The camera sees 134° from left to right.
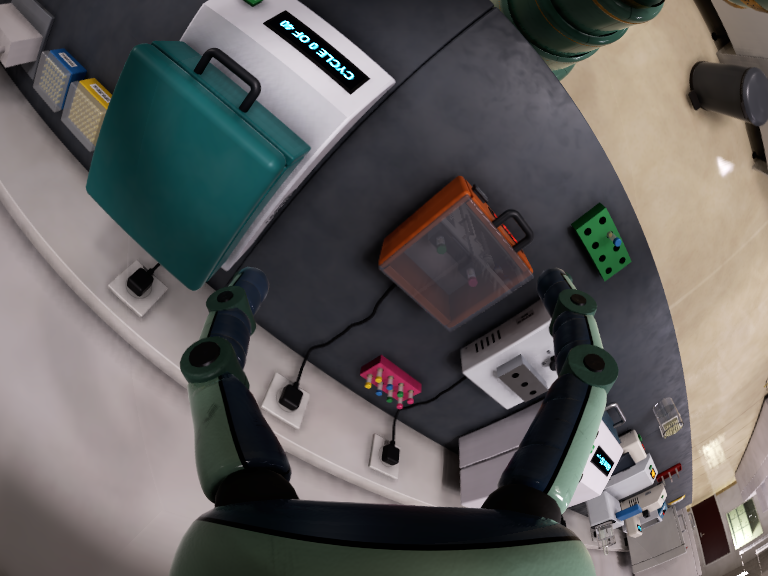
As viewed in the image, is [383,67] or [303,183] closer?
[383,67]

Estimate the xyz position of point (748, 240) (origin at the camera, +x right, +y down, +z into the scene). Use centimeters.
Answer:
(232.8, -30.3, 113.1)

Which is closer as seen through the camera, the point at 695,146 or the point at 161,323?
the point at 161,323

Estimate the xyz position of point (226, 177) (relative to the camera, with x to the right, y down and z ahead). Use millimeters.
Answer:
(-143, -101, 263)

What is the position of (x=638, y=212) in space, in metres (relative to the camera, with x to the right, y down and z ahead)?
(1.239, -0.368, 1.230)

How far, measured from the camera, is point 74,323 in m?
0.370

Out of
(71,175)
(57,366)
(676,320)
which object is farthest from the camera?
(676,320)

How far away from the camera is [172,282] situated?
52.2 centimetres

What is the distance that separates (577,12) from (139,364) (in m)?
0.995

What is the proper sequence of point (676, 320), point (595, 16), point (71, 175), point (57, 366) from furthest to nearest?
point (676, 320) > point (71, 175) > point (595, 16) > point (57, 366)

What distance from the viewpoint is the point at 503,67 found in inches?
13.08

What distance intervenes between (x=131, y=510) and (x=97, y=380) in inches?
8.17

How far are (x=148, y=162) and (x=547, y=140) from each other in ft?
1.589

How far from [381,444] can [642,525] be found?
7.543ft

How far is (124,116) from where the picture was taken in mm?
228

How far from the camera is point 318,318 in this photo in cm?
60.2

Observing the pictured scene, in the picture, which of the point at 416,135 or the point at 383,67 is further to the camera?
the point at 416,135

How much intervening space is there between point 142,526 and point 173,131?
514 millimetres

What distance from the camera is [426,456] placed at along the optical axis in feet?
2.475

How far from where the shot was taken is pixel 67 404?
11.89 inches

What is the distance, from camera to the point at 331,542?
0.025 m

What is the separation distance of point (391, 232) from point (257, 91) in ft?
0.905

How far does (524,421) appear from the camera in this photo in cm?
66.3
